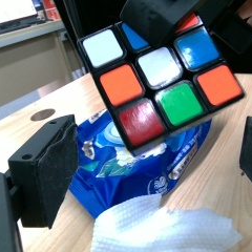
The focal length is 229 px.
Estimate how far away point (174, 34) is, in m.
0.101
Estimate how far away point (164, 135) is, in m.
0.098
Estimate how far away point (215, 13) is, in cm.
13.5
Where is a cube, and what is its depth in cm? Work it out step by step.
Pixel: (161, 79)
Endpoints: (103, 99), (214, 45)
Size in pixels = sqrt((214 - 103)^2 + (99 - 45)^2) = 123 px
True size ≈ 5.5 cm
Distance from the camera = focal length * true size / size in pixels = 229 * 5.5 / 123 = 10.2 cm
